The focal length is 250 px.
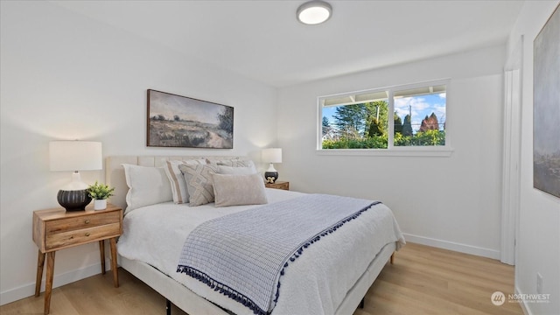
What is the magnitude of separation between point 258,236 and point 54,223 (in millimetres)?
1549

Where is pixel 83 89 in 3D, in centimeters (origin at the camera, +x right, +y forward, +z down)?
(-182, 233, -63)

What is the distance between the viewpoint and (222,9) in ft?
7.06

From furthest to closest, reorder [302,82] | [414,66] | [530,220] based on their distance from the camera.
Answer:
[302,82], [414,66], [530,220]

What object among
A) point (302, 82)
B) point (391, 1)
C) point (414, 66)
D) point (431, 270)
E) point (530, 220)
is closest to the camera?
point (530, 220)

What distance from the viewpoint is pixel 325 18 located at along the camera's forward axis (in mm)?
2225

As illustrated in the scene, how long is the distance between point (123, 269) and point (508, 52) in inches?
176

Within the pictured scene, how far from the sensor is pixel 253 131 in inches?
166

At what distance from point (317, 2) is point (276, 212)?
1723mm

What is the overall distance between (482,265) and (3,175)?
443 centimetres

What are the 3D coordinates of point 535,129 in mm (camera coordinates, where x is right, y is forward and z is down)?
(1576, 1549, -175)

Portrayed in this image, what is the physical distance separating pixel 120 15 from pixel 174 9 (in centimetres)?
56

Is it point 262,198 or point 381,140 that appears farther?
point 381,140

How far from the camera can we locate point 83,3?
83.9 inches

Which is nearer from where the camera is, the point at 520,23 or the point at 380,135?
the point at 520,23

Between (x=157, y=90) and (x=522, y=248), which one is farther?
(x=157, y=90)

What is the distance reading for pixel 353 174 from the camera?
150 inches

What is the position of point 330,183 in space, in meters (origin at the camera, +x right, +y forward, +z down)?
(0.81, 4.04, 0.42)

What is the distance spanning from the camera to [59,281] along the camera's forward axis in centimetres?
220

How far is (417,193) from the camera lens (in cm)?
330

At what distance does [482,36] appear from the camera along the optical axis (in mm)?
2596

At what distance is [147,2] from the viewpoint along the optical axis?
2.08m

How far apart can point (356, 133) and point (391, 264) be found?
2000mm
